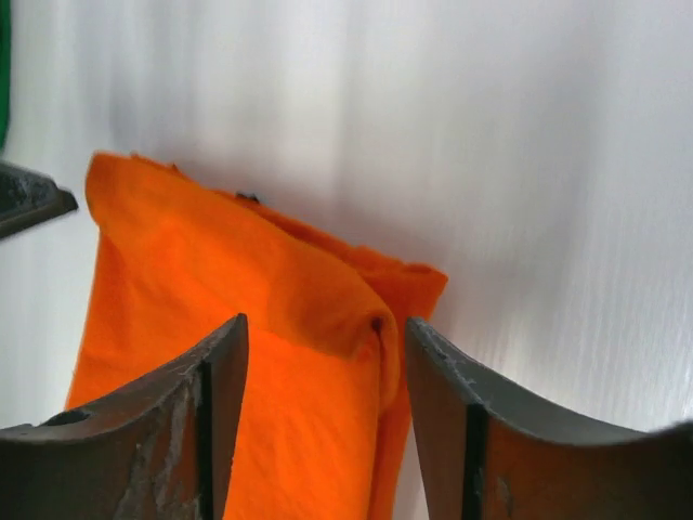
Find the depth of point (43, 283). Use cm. It's roughly 38.4 centimetres from the lens.
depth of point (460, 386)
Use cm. 9.9 centimetres.
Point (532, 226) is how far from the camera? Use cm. Its depth is about 18.5 centimetres.
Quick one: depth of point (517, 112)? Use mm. It's 185 millimetres away.
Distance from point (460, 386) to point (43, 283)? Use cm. That's roughly 39.9 centimetres.
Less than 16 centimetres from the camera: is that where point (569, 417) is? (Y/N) Y
